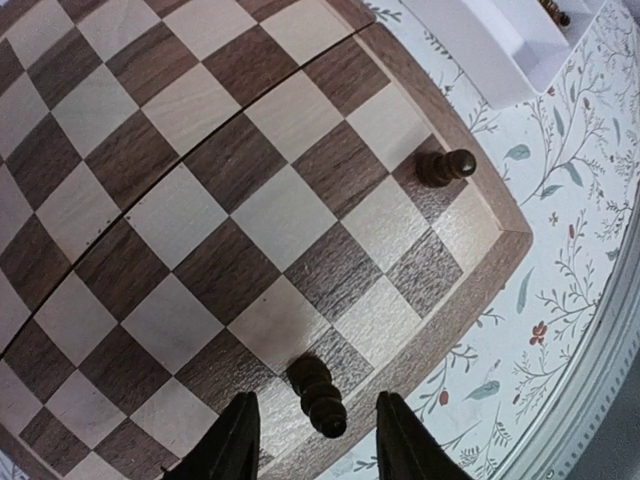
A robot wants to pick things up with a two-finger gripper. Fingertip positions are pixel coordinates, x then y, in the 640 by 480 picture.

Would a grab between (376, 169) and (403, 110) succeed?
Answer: No

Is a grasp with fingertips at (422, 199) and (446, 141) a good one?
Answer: Yes

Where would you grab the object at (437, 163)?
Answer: [[424, 131], [447, 211]]

